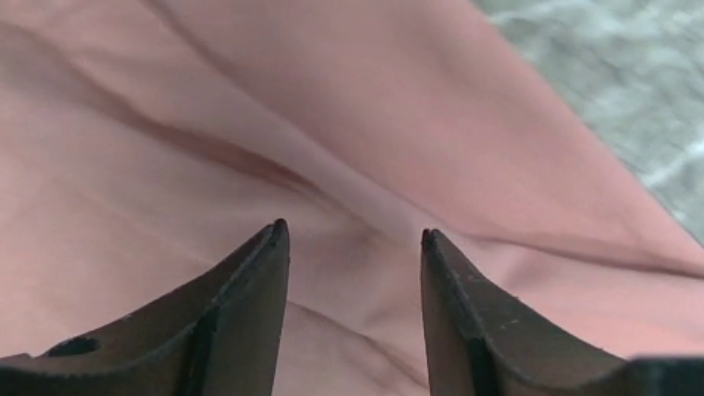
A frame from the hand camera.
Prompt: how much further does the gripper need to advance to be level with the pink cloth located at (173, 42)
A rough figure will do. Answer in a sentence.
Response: That'd be 4 cm.

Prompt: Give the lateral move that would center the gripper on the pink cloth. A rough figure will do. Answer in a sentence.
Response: That's 5 cm to the left.

